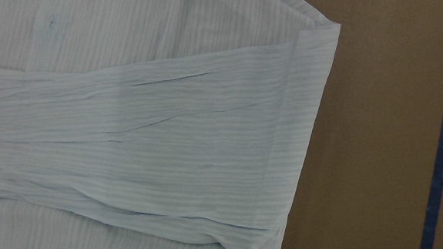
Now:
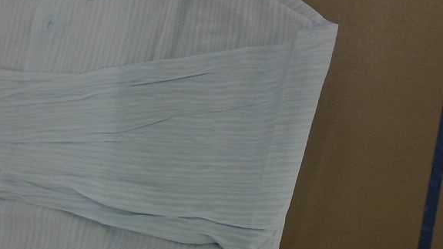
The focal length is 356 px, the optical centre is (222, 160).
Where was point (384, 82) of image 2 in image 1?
[386, 82]
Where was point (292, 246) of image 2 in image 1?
[294, 246]
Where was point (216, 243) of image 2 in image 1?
[218, 243]
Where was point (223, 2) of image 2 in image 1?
[225, 2]
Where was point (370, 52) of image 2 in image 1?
[373, 51]
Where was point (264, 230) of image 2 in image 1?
[266, 230]
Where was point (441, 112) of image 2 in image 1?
out of view
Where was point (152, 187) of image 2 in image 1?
[154, 187]
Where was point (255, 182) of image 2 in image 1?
[257, 182]
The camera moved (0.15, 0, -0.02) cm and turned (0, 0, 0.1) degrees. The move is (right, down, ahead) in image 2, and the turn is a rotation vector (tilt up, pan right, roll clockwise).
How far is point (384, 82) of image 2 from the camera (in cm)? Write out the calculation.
In image 1: (386, 82)
Lens distortion: small
With the camera's turn undone = (386, 82) rotated by (0, 0, -0.1) degrees = (386, 82)
Disparity in x = 386 - 384 = 2 px, too small to triangulate
Depth ~ 30.3 cm
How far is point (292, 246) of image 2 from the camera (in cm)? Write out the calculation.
In image 1: (294, 246)
Lens distortion: small
With the camera's turn undone = (294, 246) rotated by (0, 0, -0.1) degrees = (294, 246)
Disparity in x = 294 - 292 = 2 px, too small to triangulate
Depth ~ 30.1 cm
